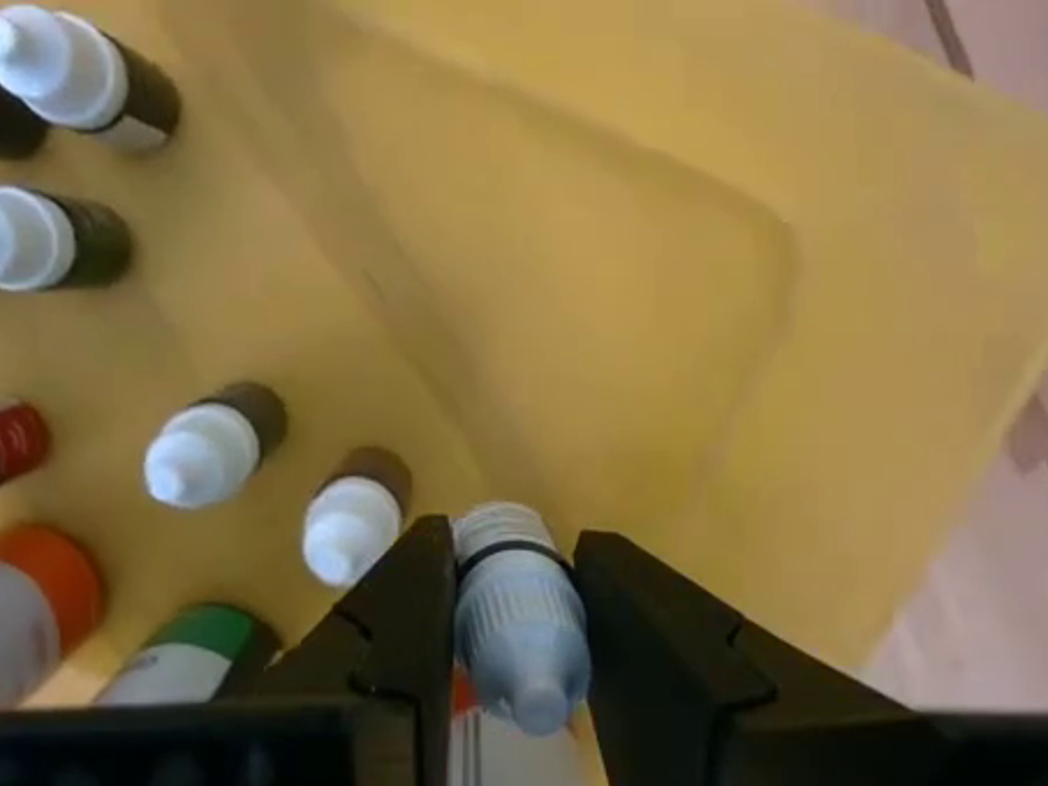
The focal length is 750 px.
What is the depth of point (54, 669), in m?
0.159
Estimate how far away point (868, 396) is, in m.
0.168
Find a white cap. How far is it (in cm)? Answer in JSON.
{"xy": [519, 611], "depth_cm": 8.9}
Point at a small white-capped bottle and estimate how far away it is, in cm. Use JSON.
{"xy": [220, 438], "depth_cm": 13.5}
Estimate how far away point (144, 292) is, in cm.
16.7
